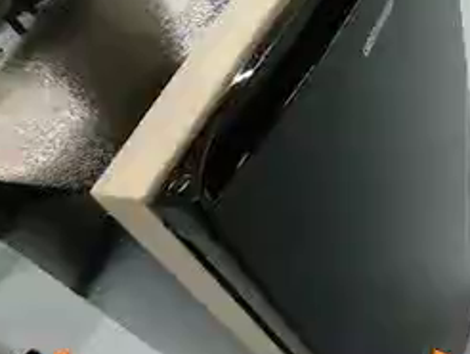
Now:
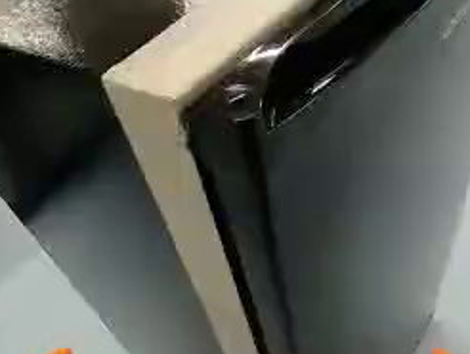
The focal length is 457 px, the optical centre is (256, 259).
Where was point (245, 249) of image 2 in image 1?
[240, 286]
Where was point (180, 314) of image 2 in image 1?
[223, 344]
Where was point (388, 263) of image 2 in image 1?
[396, 249]
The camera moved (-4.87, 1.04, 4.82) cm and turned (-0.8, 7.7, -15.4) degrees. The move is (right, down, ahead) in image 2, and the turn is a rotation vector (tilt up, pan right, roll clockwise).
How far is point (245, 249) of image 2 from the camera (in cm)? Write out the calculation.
In image 1: (240, 286)
Lens distortion: small
Without the rotation = (240, 286) rotated by (0.8, -7.7, 15.4) degrees = (173, 266)
Parallax in x = 173 - 245 = -72 px
Pixels from centre = 173 - 256 = -83 px
Depth = (focal length * move right - pixels from centre * move ahead) / parallax = (457 * (-4.87) - (-83) * 4.82) / (-72) = (-2225.59 - (-400.06)) / (-72) = -1825.53 / (-72) = 25.4 cm
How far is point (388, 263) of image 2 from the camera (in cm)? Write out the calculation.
In image 1: (396, 249)
Lens distortion: small
Without the rotation = (396, 249) rotated by (0.8, -7.7, 15.4) degrees = (330, 271)
Parallax in x = 330 - 388 = -58 px
Pixels from centre = 330 - 256 = 74 px
Depth = (focal length * move right - pixels from centre * move ahead) / parallax = (457 * (-4.87) - 74 * 4.82) / (-58) = (-2225.59 - 356.68) / (-58) = -2582.27 / (-58) = 44.5 cm
